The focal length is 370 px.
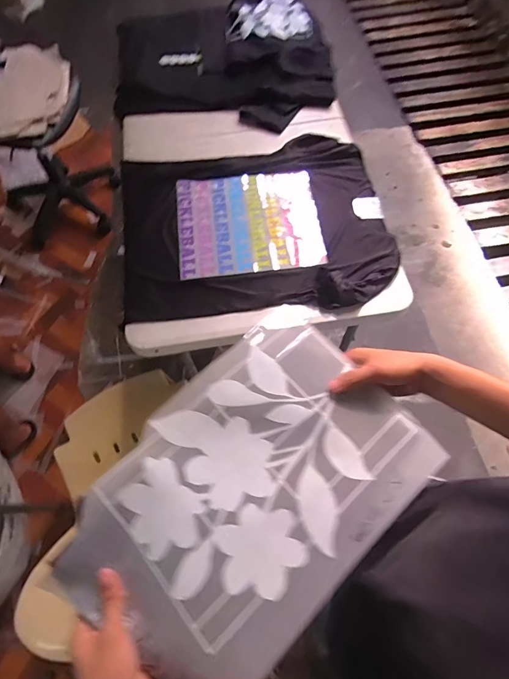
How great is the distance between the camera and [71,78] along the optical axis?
1.466 m

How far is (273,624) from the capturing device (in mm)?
383

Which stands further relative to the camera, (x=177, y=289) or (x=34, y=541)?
(x=34, y=541)

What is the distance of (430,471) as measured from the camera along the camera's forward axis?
446mm

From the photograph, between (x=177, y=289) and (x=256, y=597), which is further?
(x=177, y=289)

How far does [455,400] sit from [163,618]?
407 mm

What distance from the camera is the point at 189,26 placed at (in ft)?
4.204

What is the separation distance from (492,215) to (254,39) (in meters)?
1.365

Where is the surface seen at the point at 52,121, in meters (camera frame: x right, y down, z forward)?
(-0.740, -0.798, 1.367)

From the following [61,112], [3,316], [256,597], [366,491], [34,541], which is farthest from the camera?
[3,316]

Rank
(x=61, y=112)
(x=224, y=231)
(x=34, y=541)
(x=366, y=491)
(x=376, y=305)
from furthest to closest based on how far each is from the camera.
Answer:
(x=61, y=112) > (x=34, y=541) > (x=224, y=231) > (x=376, y=305) > (x=366, y=491)

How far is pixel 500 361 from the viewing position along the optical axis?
1.513 m

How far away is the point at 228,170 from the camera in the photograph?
0.939m

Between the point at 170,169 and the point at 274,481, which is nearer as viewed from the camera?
the point at 274,481

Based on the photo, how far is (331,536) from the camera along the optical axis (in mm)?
418

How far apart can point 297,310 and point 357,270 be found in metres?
0.163

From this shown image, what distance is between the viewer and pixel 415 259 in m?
1.692

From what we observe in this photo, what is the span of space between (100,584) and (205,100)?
119.7cm

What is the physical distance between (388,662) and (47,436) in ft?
4.612

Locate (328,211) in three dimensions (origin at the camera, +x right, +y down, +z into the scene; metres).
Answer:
(0.177, -0.308, 0.892)

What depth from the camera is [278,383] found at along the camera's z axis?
1.555 feet

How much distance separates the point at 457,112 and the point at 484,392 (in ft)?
7.833

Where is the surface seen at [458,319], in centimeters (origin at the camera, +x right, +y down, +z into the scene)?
(86.7, -8.4, 158.7)
